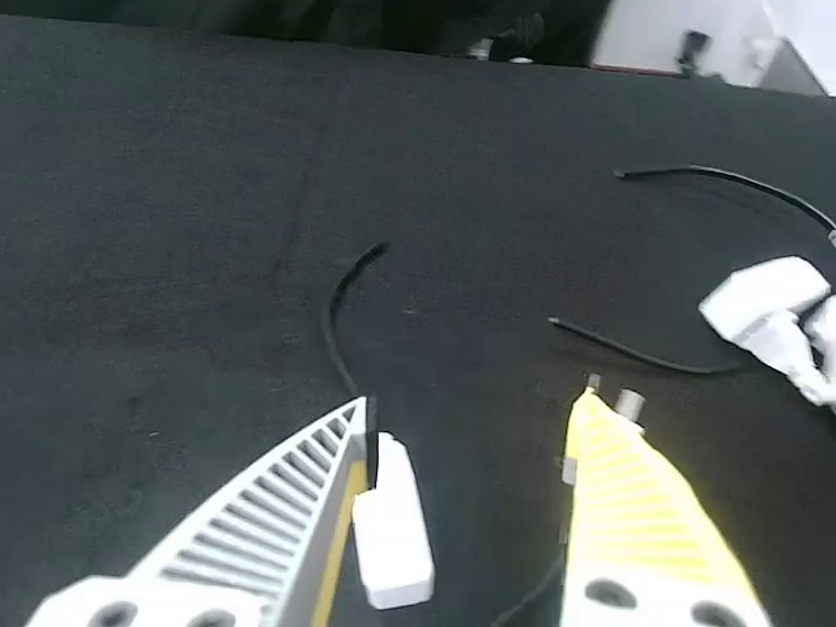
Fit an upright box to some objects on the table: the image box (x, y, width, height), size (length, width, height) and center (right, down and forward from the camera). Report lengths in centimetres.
1. white plastic block: [699, 257, 132, 87], [4.8, 2.2, 3.3], [15.4, -0.4, 26.8] cm

